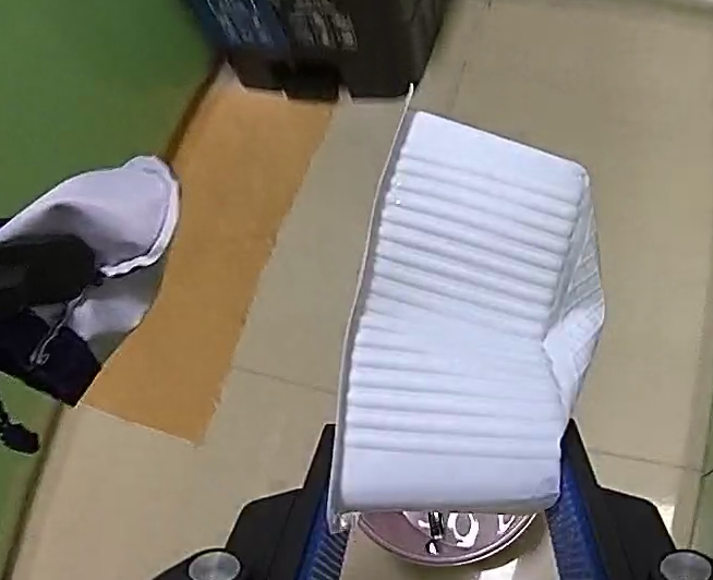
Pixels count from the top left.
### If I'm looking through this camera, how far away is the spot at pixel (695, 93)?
96.8 centimeters

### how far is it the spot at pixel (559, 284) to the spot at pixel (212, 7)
102.9 centimeters

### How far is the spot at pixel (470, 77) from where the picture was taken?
108.8 centimeters

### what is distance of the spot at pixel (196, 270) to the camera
105.3 centimeters

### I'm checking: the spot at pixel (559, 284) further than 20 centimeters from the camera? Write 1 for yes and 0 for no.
0

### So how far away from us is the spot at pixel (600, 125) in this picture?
98.4 centimeters

